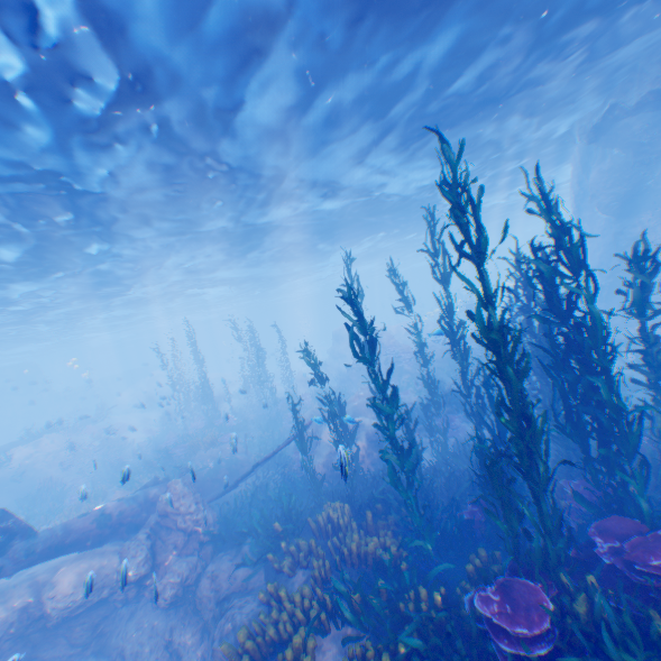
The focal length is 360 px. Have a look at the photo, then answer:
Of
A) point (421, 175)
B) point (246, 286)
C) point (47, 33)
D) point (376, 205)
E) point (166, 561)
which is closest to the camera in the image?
point (47, 33)

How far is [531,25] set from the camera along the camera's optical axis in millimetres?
9736

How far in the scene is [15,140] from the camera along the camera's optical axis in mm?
9038

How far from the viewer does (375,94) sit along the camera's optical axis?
1107cm

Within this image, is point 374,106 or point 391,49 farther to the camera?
point 374,106

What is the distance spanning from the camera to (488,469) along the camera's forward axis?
6517 mm

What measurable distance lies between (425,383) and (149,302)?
32.4 metres

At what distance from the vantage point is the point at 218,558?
1124cm

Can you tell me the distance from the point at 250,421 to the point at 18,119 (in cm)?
2164

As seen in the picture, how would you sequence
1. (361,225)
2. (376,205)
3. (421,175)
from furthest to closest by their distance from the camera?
(361,225) → (376,205) → (421,175)

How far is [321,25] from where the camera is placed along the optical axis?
26.0 feet

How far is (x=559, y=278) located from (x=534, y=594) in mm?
5011

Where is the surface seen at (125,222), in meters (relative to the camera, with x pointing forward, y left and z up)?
(15.69, 9.01, 4.74)

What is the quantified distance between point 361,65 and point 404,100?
2772 mm

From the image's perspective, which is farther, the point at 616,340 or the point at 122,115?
the point at 616,340

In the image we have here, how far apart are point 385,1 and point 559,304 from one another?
24.5 ft

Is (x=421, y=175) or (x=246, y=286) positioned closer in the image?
(x=421, y=175)

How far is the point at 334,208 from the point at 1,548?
65.4ft

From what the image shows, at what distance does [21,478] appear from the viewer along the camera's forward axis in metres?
22.8

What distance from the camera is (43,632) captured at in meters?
11.1

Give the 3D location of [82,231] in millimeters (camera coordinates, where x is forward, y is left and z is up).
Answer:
(15473, 10731, 4284)

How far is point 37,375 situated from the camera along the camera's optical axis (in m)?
46.9

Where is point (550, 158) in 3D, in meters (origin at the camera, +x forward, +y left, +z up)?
(22.76, -14.04, 10.96)
